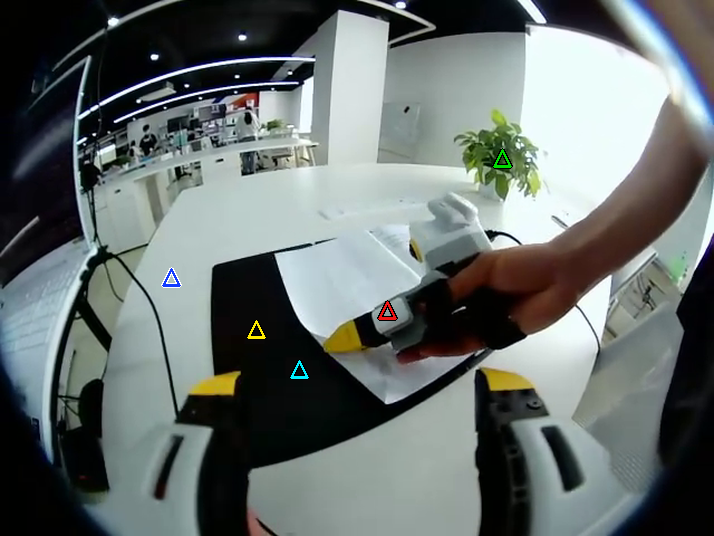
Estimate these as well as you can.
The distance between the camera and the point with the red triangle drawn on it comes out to 19.3 centimetres.
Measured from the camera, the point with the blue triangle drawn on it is 31.1 centimetres away.
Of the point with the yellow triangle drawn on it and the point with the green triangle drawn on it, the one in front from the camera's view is the point with the yellow triangle drawn on it.
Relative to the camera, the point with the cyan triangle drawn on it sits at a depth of 21.7 centimetres.
